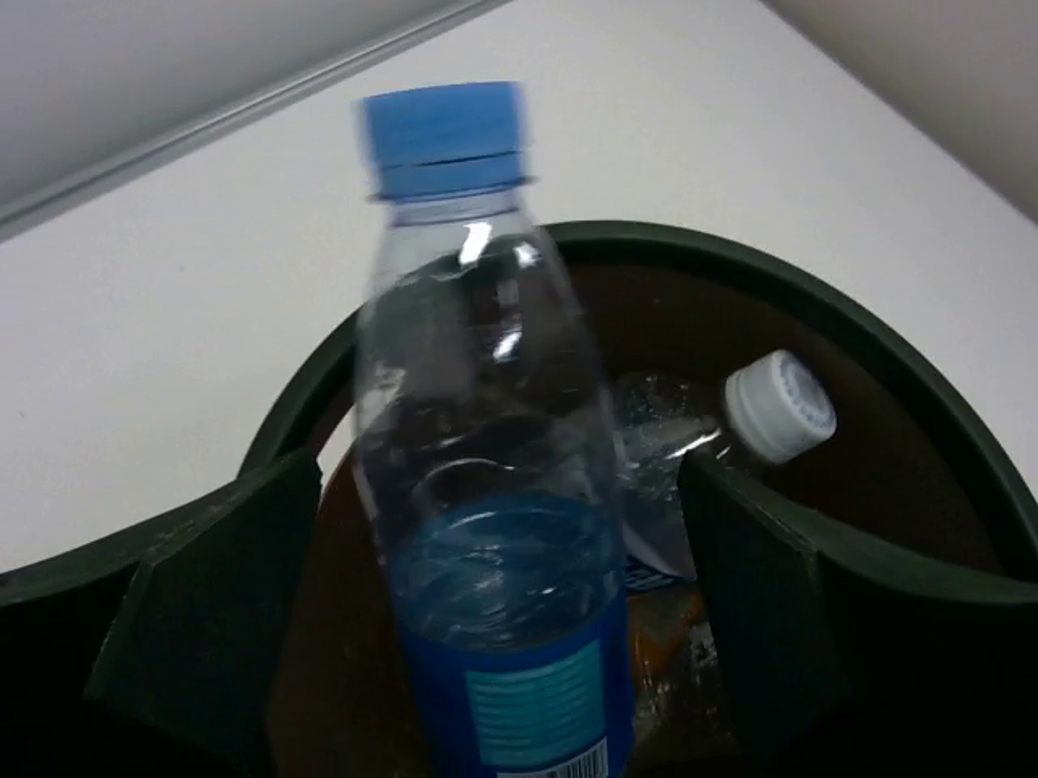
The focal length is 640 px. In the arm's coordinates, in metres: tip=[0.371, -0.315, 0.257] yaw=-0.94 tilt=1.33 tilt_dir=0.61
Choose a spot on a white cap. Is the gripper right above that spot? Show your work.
White cap: pixel (780, 412)
Spot straight below the gripper: (484, 609)
Error right in the picture ≈ 0.080 m
Error up in the picture ≈ 0.022 m
Picture right, in the arm's axes = (cos(yaw), sin(yaw)) = (cos(-0.94), sin(-0.94)) = (0.590, -0.808)
Picture up, in the arm's axes = (-sin(yaw), cos(yaw)) = (0.808, 0.590)
Move = error right × picture right + error up × picture up = 0.080 × (0.590, -0.808) + 0.022 × (0.808, 0.590) = (0.065, -0.052) m
Target = tip + move = (0.371, -0.315) + (0.065, -0.052) = (0.436, -0.367) m
Distance to move = √(0.065² + (-0.052)²) = 0.083 m
Lined up (within 0.02 m)? 0.083 ≥ 0.02, so no
